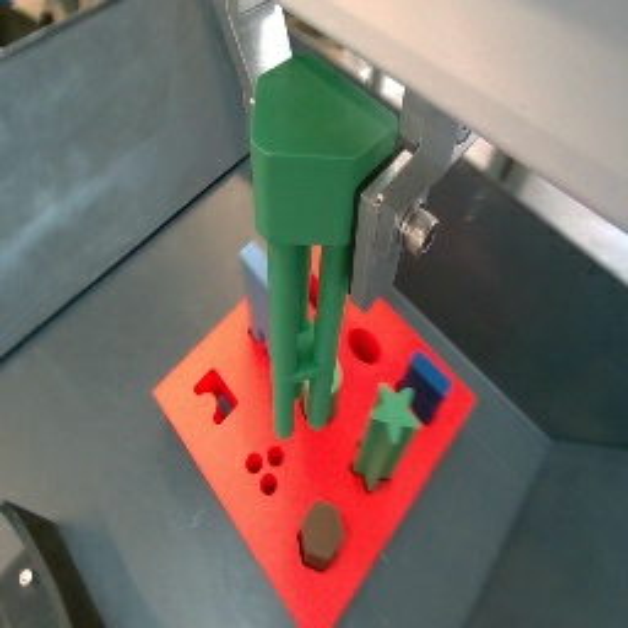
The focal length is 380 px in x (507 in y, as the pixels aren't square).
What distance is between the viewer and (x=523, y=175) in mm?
367

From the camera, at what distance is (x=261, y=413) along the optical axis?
37.1 centimetres

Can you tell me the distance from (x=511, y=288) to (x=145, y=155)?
1.514ft

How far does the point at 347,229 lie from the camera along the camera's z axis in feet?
0.403

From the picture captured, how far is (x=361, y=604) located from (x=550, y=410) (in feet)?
0.816

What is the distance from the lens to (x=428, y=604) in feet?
1.154

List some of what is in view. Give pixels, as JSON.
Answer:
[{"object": "red board", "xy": [222, 405]}]

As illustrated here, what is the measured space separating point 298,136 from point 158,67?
1.624 ft

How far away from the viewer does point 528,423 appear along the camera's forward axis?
42.4cm

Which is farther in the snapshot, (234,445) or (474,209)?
(474,209)

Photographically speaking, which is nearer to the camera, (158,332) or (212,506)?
(212,506)

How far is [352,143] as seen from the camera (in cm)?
11.2

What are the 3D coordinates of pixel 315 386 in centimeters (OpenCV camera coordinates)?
(0.4, 2.7, 19.4)

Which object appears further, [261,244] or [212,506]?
[261,244]

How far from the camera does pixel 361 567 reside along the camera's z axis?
1.044ft

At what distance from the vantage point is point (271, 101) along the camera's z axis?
12.1 cm

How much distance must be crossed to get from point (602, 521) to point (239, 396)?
338 millimetres

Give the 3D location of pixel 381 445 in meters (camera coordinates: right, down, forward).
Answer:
(0.056, 0.073, 0.285)
